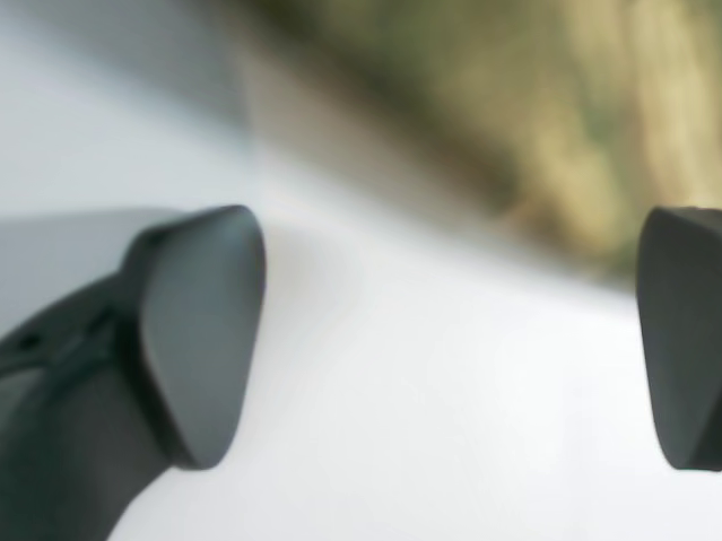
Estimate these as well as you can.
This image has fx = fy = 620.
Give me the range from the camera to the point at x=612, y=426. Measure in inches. 6.1
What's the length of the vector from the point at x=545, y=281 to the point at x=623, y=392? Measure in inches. 1.6
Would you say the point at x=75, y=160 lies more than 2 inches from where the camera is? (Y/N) Y
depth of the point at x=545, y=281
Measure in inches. 5.7
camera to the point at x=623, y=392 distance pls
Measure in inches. 6.2
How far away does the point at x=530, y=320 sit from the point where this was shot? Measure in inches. 5.7
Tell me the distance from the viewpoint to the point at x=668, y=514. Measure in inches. 6.5
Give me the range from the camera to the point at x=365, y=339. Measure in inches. 5.1
